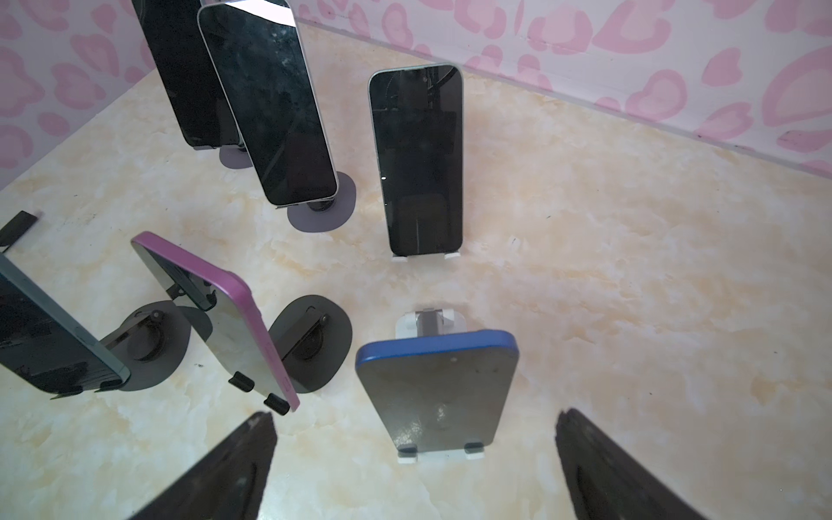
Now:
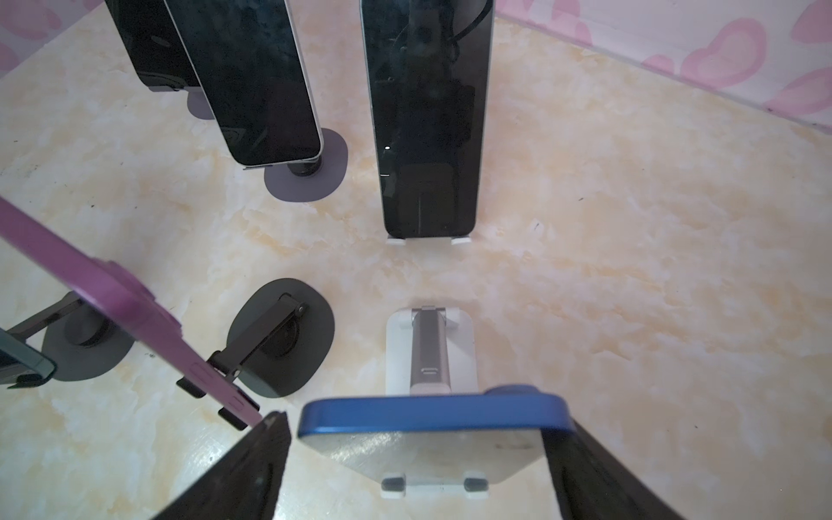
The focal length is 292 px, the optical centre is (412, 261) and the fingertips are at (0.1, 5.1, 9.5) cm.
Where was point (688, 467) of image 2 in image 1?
[646, 426]
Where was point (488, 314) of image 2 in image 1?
[477, 314]
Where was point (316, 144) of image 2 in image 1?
[333, 184]
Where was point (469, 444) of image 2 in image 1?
[455, 369]
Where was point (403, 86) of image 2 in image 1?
[400, 138]
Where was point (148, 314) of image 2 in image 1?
[250, 304]
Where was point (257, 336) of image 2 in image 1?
[293, 340]
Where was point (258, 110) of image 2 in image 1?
[288, 162]
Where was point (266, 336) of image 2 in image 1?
[299, 340]
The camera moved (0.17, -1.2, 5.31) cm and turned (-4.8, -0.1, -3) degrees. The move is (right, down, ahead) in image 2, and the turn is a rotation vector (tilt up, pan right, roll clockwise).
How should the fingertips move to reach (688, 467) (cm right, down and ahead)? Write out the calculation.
In image 1: (646, 426)
Lens distortion: small
Corrected for the turn = (646, 426) rotated by (4.8, 0.1, 3) degrees = (629, 407)
Disparity in y = 407 − 467 = -60 px
Pixels from centre = 407 − 261 = 146 px
Depth = (focal length × move down − pixels from centre × move ahead) ÷ disparity = (292 × (-1.2) − 146 × 5.31) ÷ (-60) = (-350.4 − 775.26) ÷ (-60) = -1125.66 ÷ (-60) = 18.8 cm
Right of the camera ≈ 17.9 cm
Down from the camera ≈ 12.5 cm
From the fingertips = (right, down, depth) − fingertips = (17.9, 12.5, 18.8) − (0.1, 5.1, 9.5) = (17.8, 7.4, 9.3) cm
If I closed now, would that point be between the fingertips? no
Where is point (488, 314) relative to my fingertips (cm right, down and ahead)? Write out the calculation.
In image 1: (477, 314)
Lens distortion: small
Corrected for the turn = (477, 314) rotated by (4.8, 0.1, 3) degrees = (475, 292)
Disparity in y = 292 − 314 = -22 px
Pixels from centre = 292 − 261 = 31 px
Depth = (focal length × move down − pixels from centre × move ahead) ÷ disparity = (292 × (-1.2) − 31 × 5.31) ÷ (-22) = (-350.4 − 164.61) ÷ (-22) = -515.01 ÷ (-22) = 23.4 cm
Right of the camera ≈ 6.1 cm
Down from the camera ≈ 4.0 cm
From the fingertips = (right, down, depth) − fingertips = (6.1, 4.0, 23.4) − (0.1, 5.1, 9.5) = (6.0, -1.1, 13.9) cm
If I closed now, would that point be between the fingertips? no
